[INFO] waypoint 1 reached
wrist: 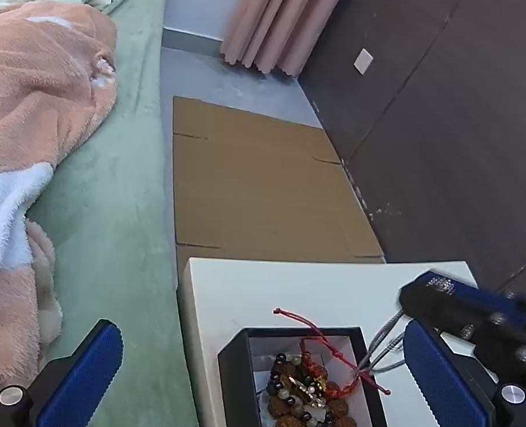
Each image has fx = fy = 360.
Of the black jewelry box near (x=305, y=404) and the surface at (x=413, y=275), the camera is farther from the surface at (x=413, y=275).
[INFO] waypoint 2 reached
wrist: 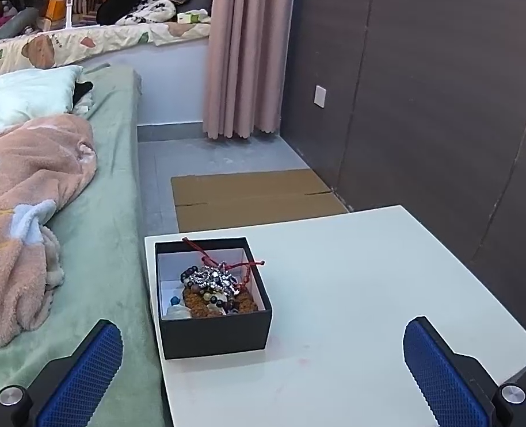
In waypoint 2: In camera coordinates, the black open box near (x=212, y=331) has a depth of 12.3 inches.
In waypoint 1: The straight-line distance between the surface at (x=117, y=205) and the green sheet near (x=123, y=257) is 2.4 inches.
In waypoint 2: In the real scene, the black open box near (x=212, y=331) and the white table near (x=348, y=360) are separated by 5.8 inches, point to point.
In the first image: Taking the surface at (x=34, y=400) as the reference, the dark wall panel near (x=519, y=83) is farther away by 26.1 inches.
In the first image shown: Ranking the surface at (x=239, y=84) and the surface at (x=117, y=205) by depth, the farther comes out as the surface at (x=239, y=84).
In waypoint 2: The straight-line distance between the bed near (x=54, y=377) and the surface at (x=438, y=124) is 42.4 inches.
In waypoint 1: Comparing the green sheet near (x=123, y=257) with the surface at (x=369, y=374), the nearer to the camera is the surface at (x=369, y=374).
